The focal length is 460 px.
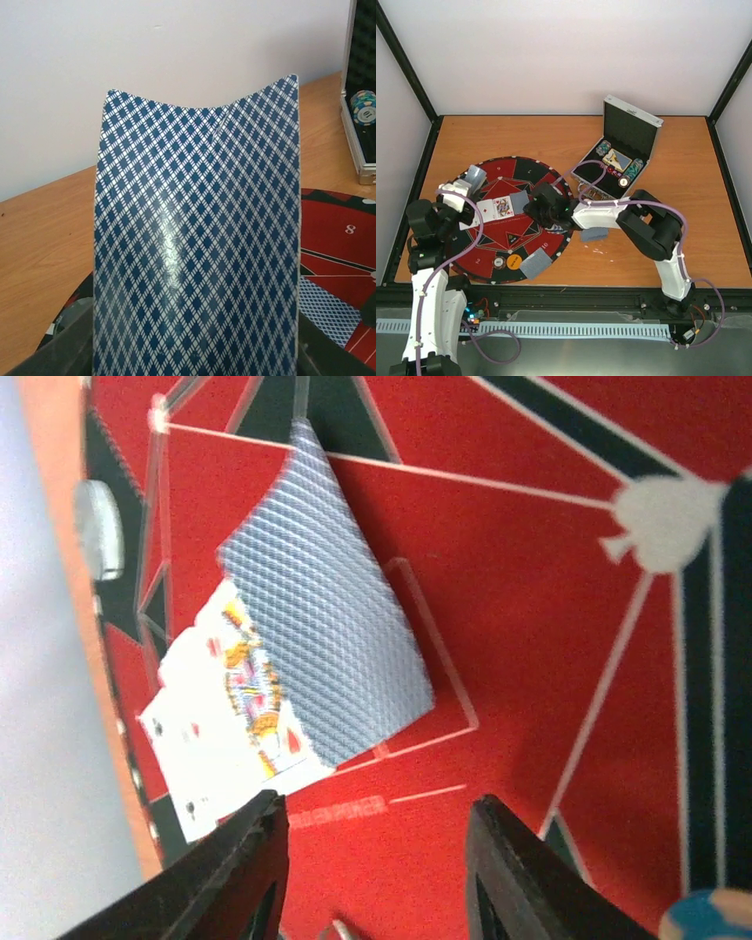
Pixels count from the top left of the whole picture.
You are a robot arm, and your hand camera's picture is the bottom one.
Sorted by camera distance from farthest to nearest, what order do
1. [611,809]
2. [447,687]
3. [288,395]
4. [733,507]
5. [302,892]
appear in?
1. [302,892]
2. [288,395]
3. [447,687]
4. [611,809]
5. [733,507]

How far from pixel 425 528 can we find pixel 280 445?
0.063 metres

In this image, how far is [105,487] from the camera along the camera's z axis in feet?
0.884

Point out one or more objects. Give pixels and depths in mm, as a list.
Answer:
- face-down card (323, 628): 138 mm

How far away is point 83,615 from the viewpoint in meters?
0.385

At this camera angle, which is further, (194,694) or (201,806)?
(201,806)

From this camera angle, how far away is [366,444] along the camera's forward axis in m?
0.114

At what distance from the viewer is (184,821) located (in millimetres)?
282

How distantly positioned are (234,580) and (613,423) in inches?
4.82

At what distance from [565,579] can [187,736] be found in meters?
0.217

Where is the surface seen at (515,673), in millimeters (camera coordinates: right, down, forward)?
(29, 4, 97)

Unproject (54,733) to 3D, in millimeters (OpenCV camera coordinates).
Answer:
(-317, 77, 449)

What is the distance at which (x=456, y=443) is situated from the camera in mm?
96

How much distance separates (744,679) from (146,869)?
0.453 meters

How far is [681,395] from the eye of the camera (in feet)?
0.221

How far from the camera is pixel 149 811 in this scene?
0.342 m

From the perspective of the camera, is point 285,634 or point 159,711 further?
point 159,711

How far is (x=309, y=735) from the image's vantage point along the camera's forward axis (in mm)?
147
